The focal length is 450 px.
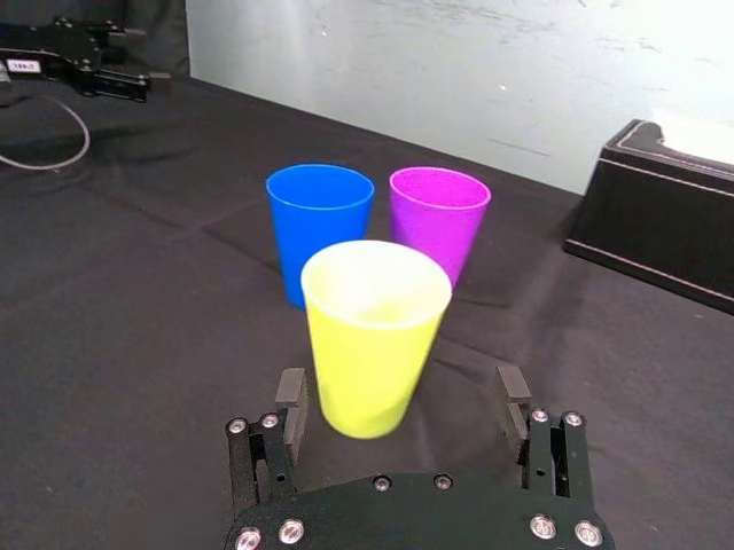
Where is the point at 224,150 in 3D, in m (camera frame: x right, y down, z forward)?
(-0.170, -0.152, 0.521)

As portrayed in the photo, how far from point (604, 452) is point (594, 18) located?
650 mm

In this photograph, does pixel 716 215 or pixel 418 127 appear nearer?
pixel 716 215

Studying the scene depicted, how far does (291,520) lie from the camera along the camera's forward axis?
0.11 meters

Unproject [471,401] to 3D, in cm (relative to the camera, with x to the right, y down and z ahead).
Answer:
(5.5, 6.6, 24.8)

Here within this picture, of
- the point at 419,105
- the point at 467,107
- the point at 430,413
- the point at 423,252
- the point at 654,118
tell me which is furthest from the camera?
the point at 419,105

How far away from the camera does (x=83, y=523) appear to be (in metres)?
0.18

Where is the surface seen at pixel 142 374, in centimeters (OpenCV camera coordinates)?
(-12.4, 5.0, 24.4)

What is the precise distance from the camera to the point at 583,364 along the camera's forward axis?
11.05 inches

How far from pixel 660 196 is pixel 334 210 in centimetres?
25.2

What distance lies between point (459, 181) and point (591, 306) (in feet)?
0.45

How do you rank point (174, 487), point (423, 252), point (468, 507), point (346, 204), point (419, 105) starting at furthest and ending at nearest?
1. point (419, 105)
2. point (346, 204)
3. point (423, 252)
4. point (174, 487)
5. point (468, 507)

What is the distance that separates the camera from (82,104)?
0.62m

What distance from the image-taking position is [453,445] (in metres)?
0.23

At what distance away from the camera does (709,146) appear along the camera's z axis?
343mm

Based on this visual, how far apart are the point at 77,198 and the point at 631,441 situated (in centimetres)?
45.8

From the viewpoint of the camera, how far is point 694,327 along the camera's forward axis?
0.32m

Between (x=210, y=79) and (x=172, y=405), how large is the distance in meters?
1.16

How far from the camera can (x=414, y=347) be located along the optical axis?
0.595 feet

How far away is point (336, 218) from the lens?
0.813 feet

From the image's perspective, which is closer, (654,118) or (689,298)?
(689,298)

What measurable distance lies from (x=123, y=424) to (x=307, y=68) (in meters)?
0.93

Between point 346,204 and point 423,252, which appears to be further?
point 346,204
